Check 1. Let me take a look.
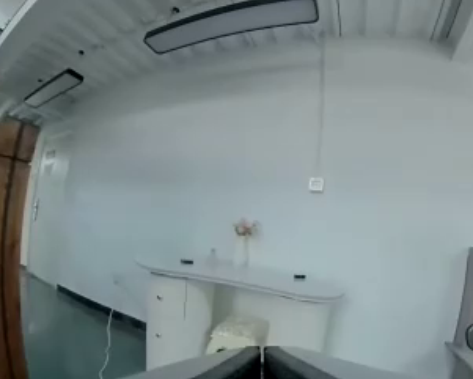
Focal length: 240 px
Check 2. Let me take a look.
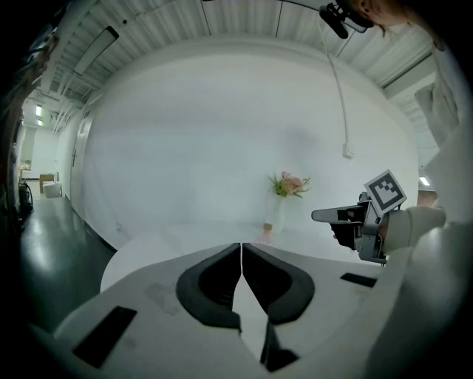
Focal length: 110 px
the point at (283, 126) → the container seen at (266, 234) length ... 0.6 m.
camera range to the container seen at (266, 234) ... 0.4 m.
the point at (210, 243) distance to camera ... 0.4 m.
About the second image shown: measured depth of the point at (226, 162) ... 0.6 m.
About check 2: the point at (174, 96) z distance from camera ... 0.6 m.
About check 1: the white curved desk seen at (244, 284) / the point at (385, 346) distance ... 1.0 m.
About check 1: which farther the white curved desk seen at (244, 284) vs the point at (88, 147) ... The point at (88, 147).
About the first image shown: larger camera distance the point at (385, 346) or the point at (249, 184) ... The point at (249, 184).
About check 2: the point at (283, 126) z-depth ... 0.6 m.
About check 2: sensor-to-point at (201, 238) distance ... 0.4 m.
